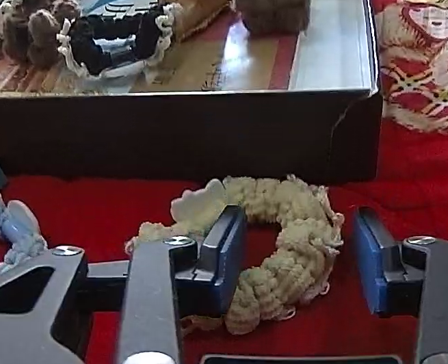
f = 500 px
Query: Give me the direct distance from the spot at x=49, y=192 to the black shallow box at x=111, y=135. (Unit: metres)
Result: Roughly 0.044 metres in a straight line.
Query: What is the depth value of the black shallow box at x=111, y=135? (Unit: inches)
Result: Its depth is about 8.0 inches.
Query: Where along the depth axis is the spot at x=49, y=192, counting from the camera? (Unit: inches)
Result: Estimated at 8.7 inches.
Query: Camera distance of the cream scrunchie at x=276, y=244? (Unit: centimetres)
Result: 16.7 centimetres from the camera.
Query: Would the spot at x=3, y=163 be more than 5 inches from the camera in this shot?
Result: Yes
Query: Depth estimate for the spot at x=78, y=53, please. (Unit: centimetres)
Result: 26.0 centimetres.
